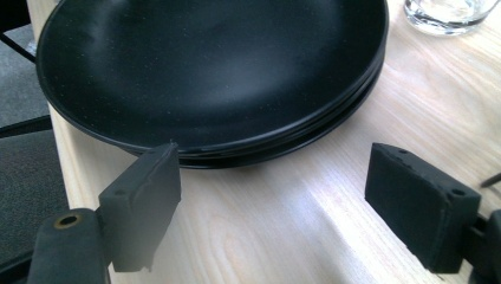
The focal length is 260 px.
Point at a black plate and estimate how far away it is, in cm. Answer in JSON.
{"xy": [209, 75], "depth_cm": 17.5}
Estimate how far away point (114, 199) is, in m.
0.06
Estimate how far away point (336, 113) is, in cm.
13.5
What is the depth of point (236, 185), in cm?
15.2
